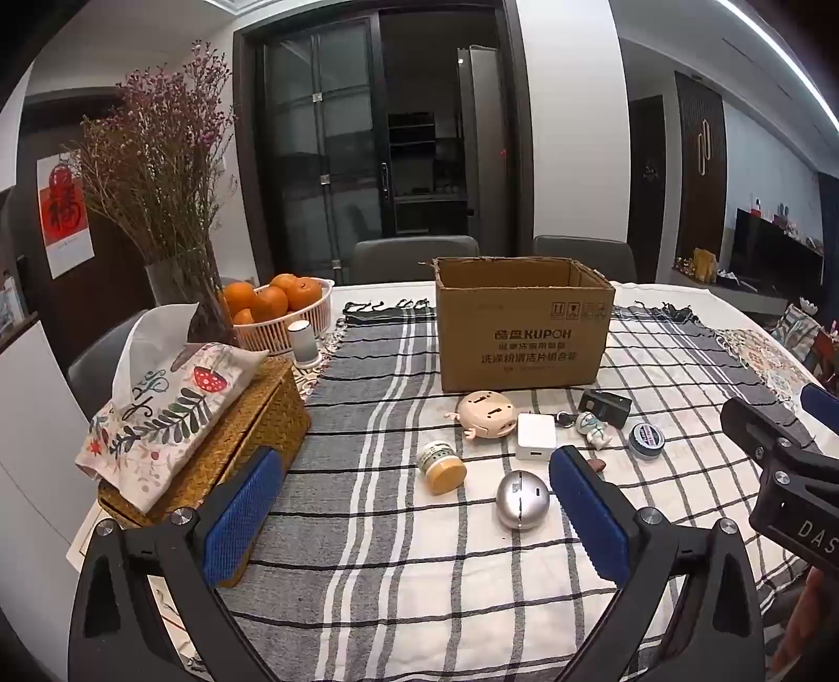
Quick check: width of the small jar at x=444, y=470 (cm)? Roughly is fine. Reply in plain English.
Answer:
Close to 4 centimetres.
need distance the small jar at x=444, y=470 to the white charger cube at x=537, y=429
Use cm. Roughly is fine. Reply in plain English.
Answer:
12 centimetres
Who's farther from the camera here, the wicker tissue box at x=269, y=415 or the cardboard box at x=517, y=323? Reply in plain English.
Answer:
The cardboard box lies farther out.
